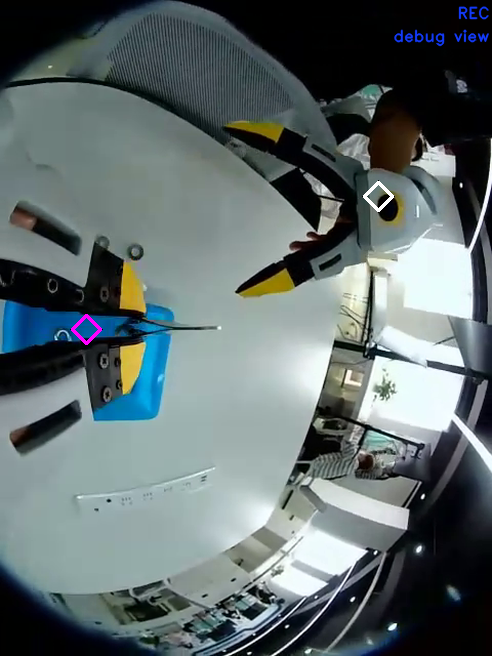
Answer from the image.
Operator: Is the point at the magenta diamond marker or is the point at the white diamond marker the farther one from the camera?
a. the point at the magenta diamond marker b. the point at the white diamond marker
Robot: a. the point at the magenta diamond marker
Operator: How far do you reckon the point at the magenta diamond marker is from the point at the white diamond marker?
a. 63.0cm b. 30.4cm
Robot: b. 30.4cm
